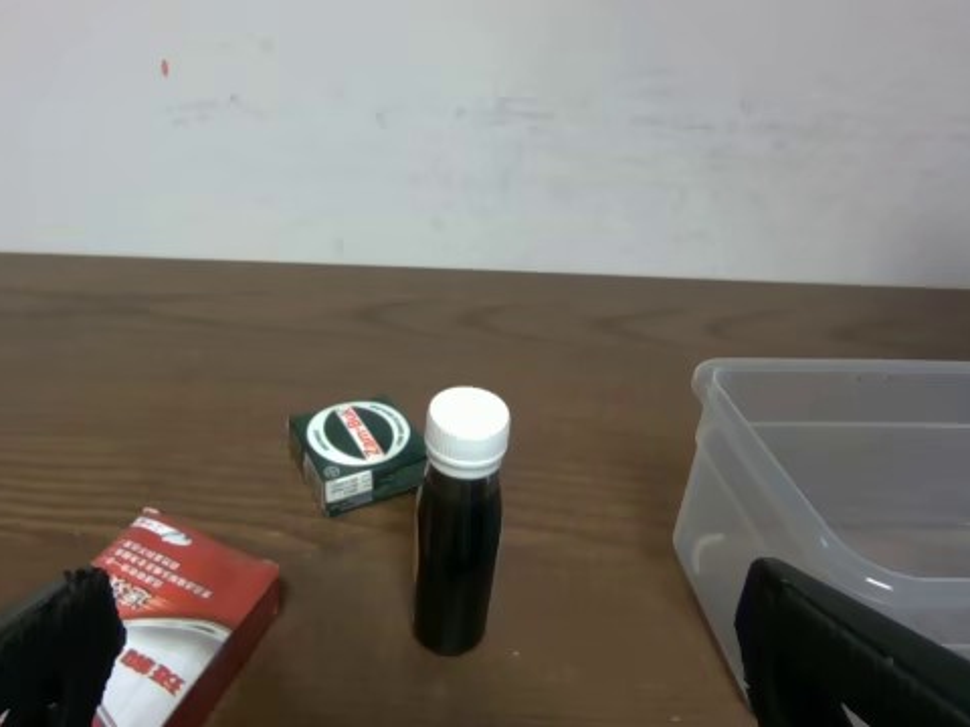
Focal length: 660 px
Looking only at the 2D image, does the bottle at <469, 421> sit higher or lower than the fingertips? higher
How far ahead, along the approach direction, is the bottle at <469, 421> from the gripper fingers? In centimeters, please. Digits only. 12.7
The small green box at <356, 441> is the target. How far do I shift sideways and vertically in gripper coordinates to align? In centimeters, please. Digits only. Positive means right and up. [-3.0, -11.9]
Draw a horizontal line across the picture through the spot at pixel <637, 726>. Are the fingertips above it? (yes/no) yes
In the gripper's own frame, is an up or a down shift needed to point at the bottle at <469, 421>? down
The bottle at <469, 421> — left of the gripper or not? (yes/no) no
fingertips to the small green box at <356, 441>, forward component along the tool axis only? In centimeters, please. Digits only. 22.7
